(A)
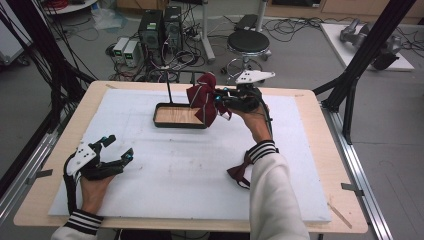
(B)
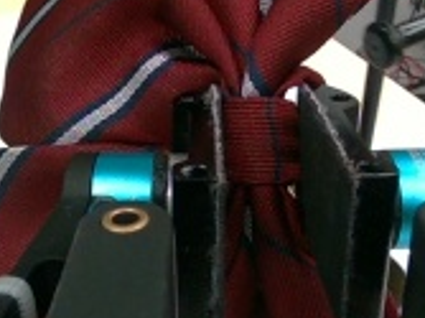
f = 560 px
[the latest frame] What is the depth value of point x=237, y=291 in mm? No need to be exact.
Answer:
108 millimetres
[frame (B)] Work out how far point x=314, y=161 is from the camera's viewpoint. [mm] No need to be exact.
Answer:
97 millimetres
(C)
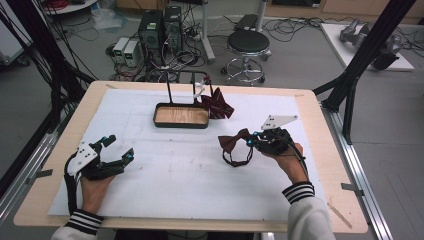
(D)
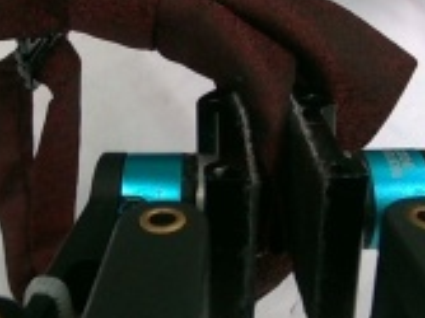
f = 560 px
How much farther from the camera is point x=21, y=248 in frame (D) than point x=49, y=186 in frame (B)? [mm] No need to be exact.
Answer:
32 millimetres
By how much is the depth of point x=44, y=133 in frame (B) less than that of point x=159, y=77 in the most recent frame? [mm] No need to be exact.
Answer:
108 millimetres
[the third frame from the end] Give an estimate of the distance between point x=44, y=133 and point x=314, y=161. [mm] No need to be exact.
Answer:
58 millimetres
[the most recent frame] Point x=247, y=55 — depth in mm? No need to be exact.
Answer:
90 millimetres
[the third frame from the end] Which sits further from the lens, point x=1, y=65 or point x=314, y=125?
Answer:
point x=1, y=65
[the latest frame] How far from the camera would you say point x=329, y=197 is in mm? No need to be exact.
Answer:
77 millimetres
